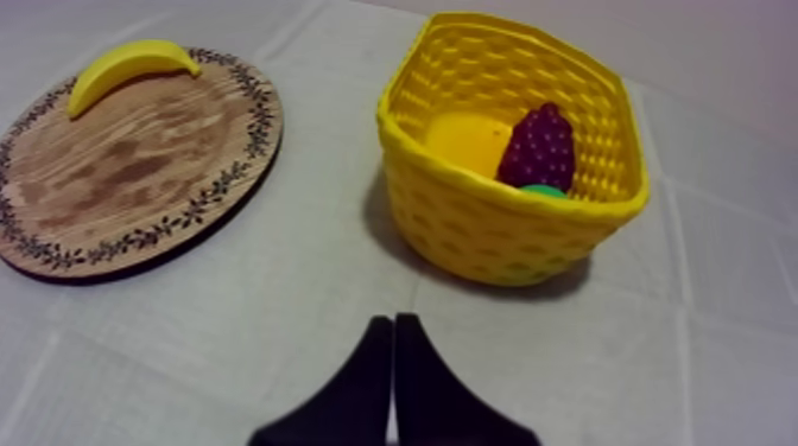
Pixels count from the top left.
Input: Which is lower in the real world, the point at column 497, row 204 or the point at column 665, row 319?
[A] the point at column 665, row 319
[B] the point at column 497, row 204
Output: A
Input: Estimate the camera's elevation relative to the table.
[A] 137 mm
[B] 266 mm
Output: B
